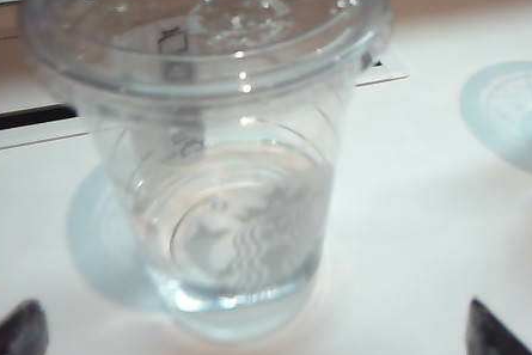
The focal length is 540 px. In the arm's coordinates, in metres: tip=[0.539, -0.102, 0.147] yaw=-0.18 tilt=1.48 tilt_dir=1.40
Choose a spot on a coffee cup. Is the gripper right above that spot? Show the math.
Coffee cup: at (212, 160)
Spot straight below the gripper: below the image
Offset right in the image ≈ -0.044 m
Offset up in the image ≈ 0.156 m
Image right, in the arm's axes = (cos(yaw), sin(yaw)) = (cos(-0.18), sin(-0.18)) = (0.984, -0.179)
Image up, in the arm's axes = (-sin(yaw), cos(yaw)) = (0.179, 0.984)
Move = offset right × image right + offset up × image up = -0.044 × (0.984, -0.179) + 0.156 × (0.179, 0.984) = (-0.015, 0.161) m
New position = tip + move = (0.539, -0.102) + (-0.015, 0.161) = (0.524, 0.059) m
Distance to move = √((-0.015)² + 0.161²) = 0.162 m
Lined up (within 0.02 m)? 0.162 ≥ 0.02, so no
